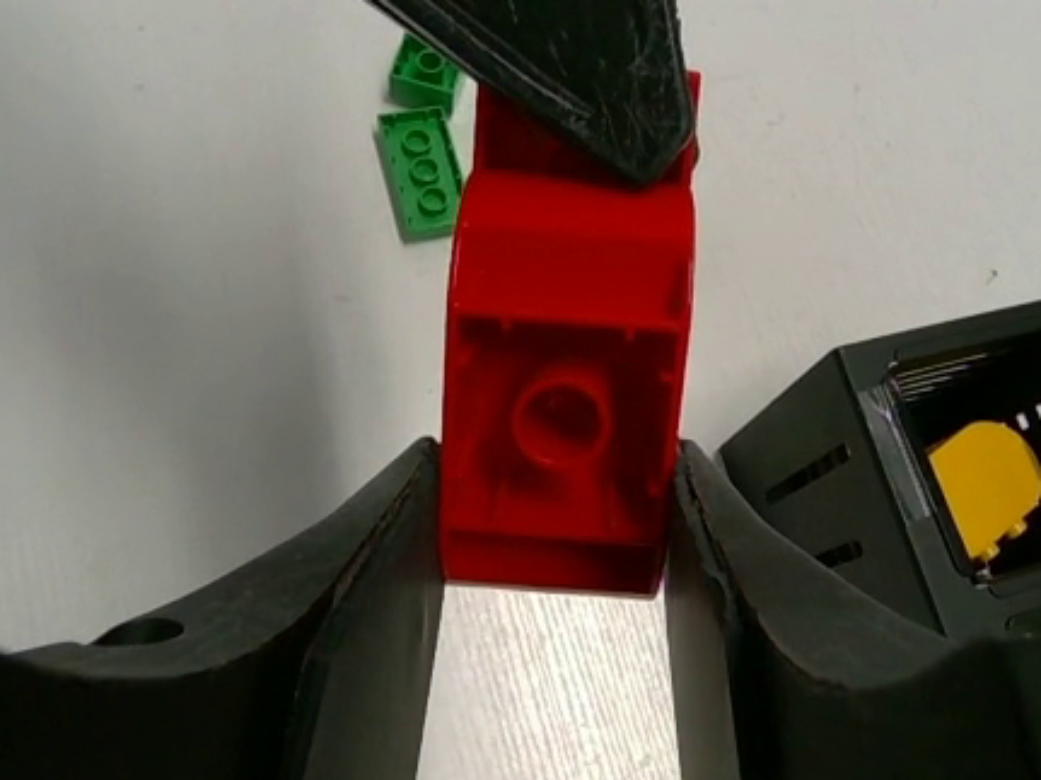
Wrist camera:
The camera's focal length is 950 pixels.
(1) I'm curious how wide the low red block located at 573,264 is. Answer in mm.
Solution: about 31 mm
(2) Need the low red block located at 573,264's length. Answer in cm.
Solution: about 6.0 cm
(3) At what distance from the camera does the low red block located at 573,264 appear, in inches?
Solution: about 4.9 in
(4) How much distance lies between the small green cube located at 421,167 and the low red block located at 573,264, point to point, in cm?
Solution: about 34.1 cm
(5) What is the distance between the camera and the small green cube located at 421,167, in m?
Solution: about 0.446 m
